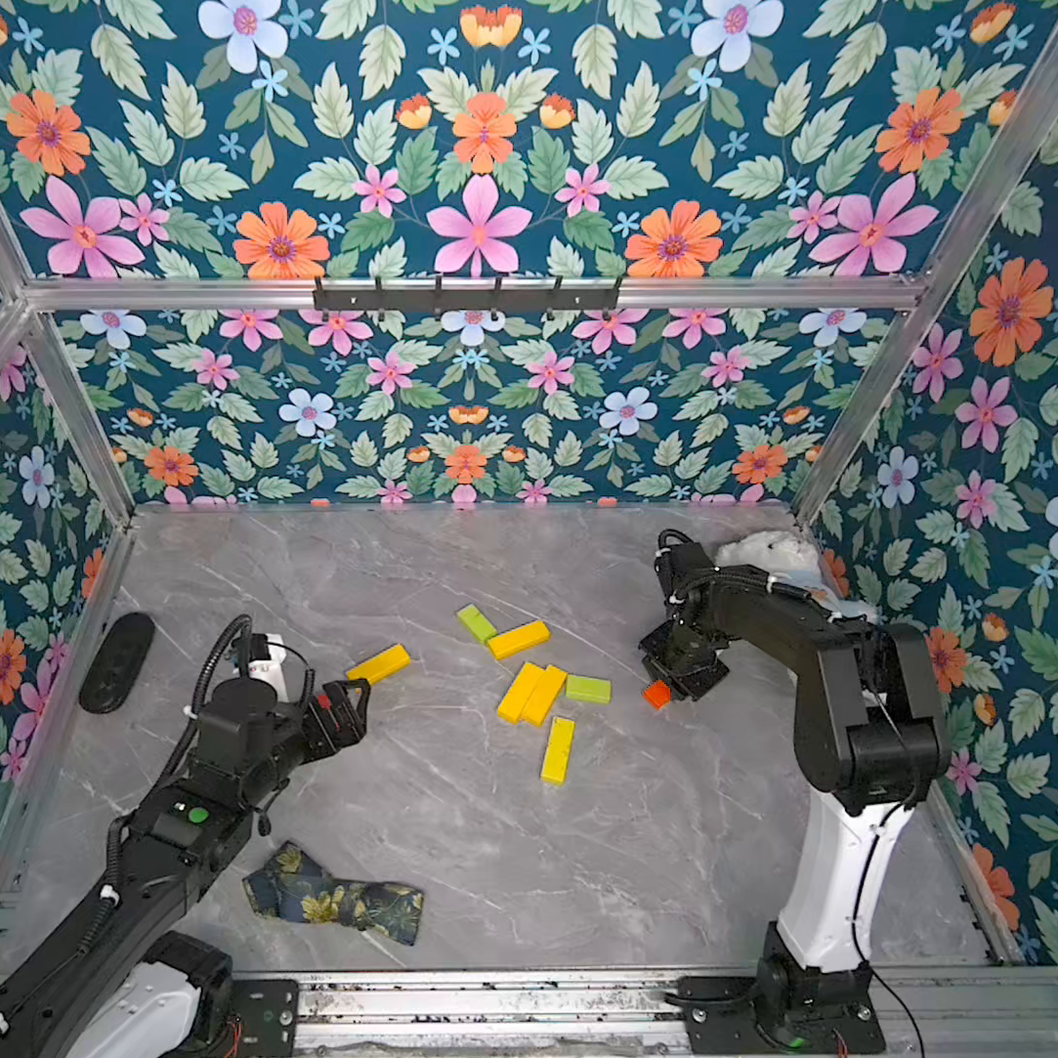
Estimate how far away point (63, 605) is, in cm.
110.4
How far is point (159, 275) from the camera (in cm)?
94.2
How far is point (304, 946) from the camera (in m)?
0.806
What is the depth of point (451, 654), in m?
1.044
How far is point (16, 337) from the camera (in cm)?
92.5
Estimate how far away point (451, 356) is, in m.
1.047
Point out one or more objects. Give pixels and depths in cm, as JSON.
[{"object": "black hook rail", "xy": [379, 298], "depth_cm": 93.5}, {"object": "black oval pad", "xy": [124, 641], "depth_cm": 101.4}, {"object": "yellow block", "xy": [531, 635], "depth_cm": 105.4}, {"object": "dark floral cloth", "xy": [291, 884], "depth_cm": 80.6}]
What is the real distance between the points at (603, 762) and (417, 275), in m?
0.686
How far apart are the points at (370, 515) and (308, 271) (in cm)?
41.7
